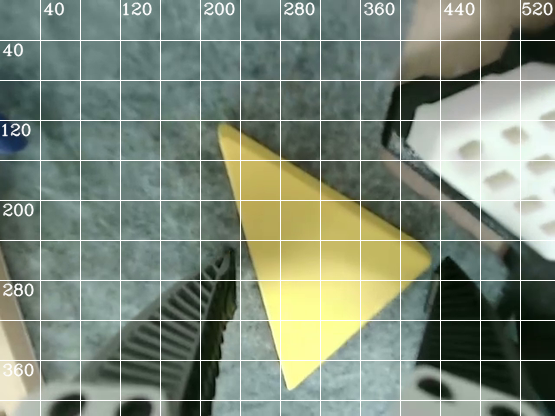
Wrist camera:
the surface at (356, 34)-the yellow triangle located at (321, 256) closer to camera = The surface at (356, 34).
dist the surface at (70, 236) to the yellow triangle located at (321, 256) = 7 centimeters.
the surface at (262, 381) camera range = 15 centimeters.
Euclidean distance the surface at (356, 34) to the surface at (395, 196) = 5 centimeters.
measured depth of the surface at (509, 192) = 9 centimeters.
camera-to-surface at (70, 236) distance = 12 centimeters.
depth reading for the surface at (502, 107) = 8 centimeters.
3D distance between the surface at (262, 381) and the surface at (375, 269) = 7 centimeters.
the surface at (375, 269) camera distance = 12 centimeters.
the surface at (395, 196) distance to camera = 11 centimeters.
